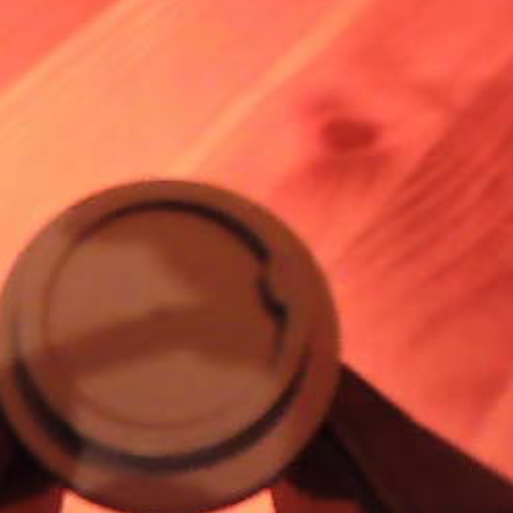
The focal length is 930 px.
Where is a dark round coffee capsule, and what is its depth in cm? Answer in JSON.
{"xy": [165, 362], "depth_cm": 9.4}
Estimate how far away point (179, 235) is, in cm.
10.1
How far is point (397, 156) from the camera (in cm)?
24.6
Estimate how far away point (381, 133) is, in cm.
25.0
